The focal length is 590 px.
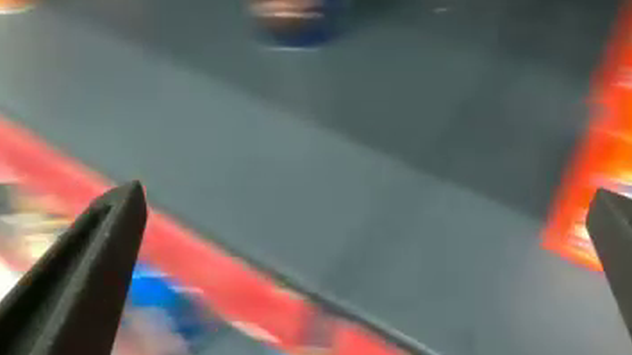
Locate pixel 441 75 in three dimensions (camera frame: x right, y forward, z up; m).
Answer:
(0.097, 0.456, 0.078)

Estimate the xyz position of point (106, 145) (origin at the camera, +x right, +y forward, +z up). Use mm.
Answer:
(-153, 433, 23)

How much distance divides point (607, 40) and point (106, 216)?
0.451 m

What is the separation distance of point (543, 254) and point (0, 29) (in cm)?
51.1

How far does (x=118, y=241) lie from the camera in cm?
10.8

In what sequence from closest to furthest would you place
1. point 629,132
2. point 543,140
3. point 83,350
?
point 83,350 < point 629,132 < point 543,140

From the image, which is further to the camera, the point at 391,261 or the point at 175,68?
the point at 175,68

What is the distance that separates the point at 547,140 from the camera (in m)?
0.407

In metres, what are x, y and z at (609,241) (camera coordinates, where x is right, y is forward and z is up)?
(0.058, 0.113, -0.013)

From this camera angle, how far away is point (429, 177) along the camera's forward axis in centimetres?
39.2

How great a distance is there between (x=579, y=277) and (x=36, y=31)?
0.498 m

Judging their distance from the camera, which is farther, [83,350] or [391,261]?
[391,261]

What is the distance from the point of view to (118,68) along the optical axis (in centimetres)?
49.3

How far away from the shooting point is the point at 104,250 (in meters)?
0.101

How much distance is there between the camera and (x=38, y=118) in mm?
462

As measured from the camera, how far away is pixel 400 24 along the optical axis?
497mm

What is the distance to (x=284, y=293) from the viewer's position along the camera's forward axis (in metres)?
0.346

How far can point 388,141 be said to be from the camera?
0.415 metres

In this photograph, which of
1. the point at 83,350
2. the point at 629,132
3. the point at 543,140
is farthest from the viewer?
the point at 543,140

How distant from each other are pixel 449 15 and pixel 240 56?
17.8 centimetres

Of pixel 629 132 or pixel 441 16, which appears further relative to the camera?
pixel 441 16

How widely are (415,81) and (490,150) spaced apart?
0.282 feet

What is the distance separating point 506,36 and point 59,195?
37.1 cm
